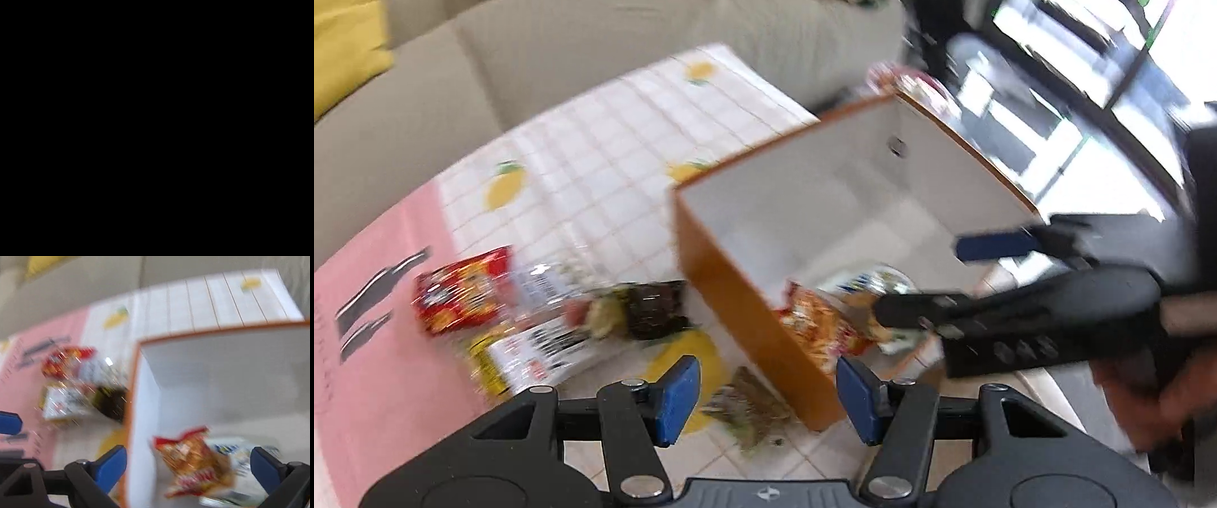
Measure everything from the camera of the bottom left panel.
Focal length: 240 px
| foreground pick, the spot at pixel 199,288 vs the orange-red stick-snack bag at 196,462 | the orange-red stick-snack bag at 196,462 |
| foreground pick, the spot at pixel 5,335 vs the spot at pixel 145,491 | the spot at pixel 145,491 |
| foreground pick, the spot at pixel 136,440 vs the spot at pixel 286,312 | the spot at pixel 136,440 |
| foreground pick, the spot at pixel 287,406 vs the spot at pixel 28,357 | the spot at pixel 287,406 |
